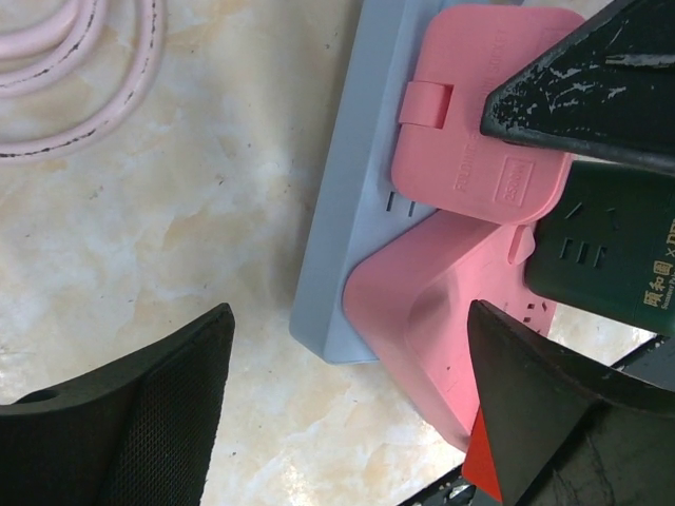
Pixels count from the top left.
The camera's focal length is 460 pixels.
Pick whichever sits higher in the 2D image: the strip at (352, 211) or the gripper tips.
The strip at (352, 211)
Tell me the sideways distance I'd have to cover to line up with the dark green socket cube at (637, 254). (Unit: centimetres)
10.0 centimetres to the right
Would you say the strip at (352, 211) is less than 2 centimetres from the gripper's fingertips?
No
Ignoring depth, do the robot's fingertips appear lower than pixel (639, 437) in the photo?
No
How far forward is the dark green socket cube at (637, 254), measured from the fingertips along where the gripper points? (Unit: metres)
~0.021 metres
